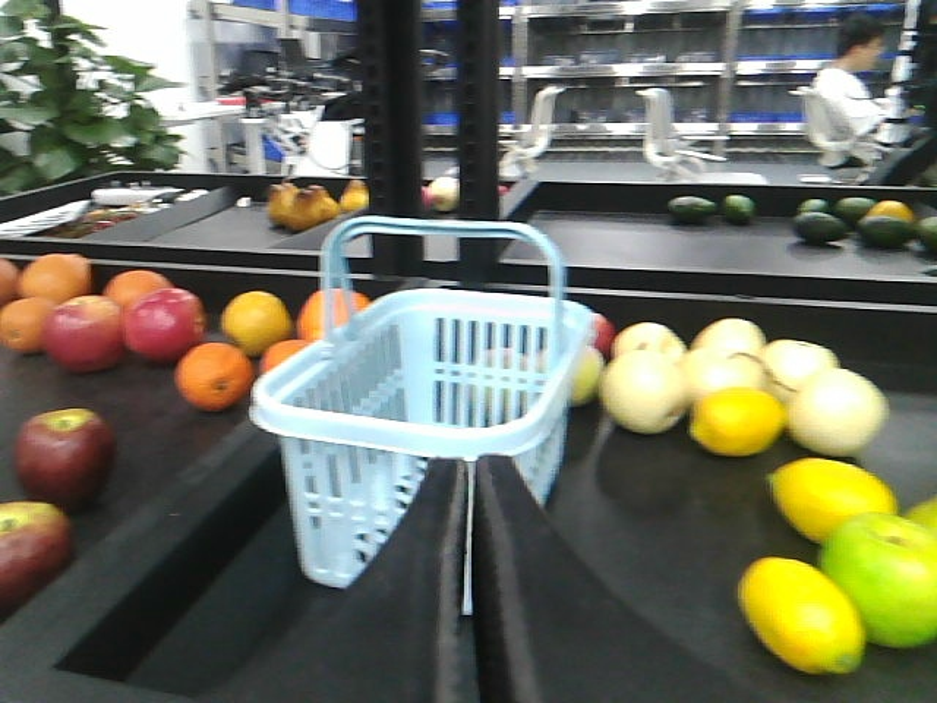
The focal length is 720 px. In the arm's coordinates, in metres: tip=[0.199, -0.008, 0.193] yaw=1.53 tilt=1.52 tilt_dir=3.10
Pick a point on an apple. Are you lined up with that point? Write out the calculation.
Apple: pixel (880, 557)
Where the gripper would land if lowered vertically: below the image
Offset right in the image ~ 0.264 m
Offset up in the image ~ 0.252 m
Image right, in the arm's axes = (cos(yaw), sin(yaw)) = (cos(1.53), sin(1.53)) = (0.041, 0.999)
Image up, in the arm's axes = (-sin(yaw), cos(yaw)) = (-0.999, 0.041)
Move = offset right * image right + offset up * image up = 0.264 * (0.041, 0.999) + 0.252 * (-0.999, 0.041) = (-0.241, 0.274) m
Goal = tip + move = (0.199, -0.008) + (-0.241, 0.274) = (-0.042, 0.266) m
Distance to move = sqrt((-0.241)**2 + 0.274**2) = 0.365 m
Lined up (within 0.02 m)? 0.365 >= 0.02, so no
